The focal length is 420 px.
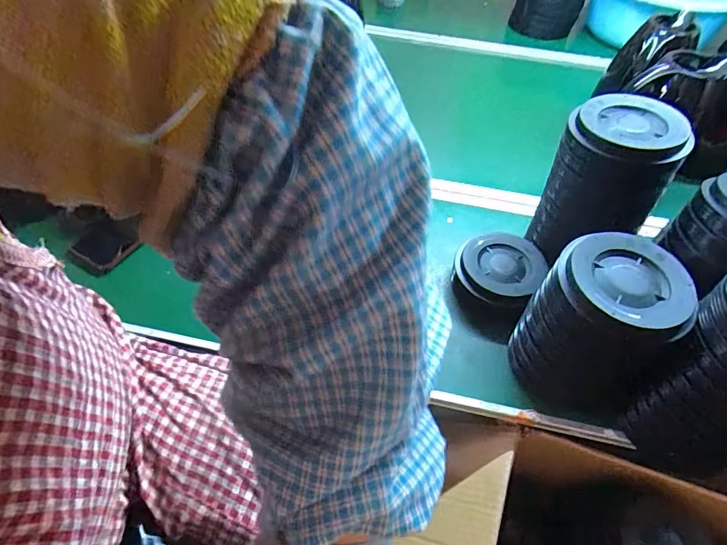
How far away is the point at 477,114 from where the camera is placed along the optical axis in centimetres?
108.5

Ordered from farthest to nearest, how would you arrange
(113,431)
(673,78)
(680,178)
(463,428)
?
(680,178)
(673,78)
(463,428)
(113,431)

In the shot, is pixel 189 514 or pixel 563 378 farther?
pixel 563 378

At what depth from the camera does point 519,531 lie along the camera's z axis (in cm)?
52.5

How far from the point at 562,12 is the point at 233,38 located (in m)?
1.326

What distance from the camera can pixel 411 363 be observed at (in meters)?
0.159

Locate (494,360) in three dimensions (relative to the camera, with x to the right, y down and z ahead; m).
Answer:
(0.163, 0.110, 0.520)

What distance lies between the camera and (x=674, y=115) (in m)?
0.445

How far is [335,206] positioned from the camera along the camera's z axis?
133 millimetres

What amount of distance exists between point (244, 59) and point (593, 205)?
0.522 m

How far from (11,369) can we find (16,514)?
63mm

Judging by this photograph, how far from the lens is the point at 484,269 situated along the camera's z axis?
0.555 m

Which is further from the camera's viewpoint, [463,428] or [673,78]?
[673,78]

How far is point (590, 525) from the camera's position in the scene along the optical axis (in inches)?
19.15

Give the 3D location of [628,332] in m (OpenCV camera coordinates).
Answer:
(0.270, 0.061, 0.427)

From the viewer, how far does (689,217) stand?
46.8 centimetres

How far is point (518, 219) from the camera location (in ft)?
2.153

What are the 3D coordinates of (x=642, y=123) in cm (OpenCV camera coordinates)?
(30.6, -16.3, 46.0)

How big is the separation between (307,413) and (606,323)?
37.6 cm

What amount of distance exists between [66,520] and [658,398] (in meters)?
0.515

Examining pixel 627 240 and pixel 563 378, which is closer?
pixel 627 240

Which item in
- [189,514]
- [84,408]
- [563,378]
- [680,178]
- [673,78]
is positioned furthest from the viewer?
[680,178]

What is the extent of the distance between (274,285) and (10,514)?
0.522 feet
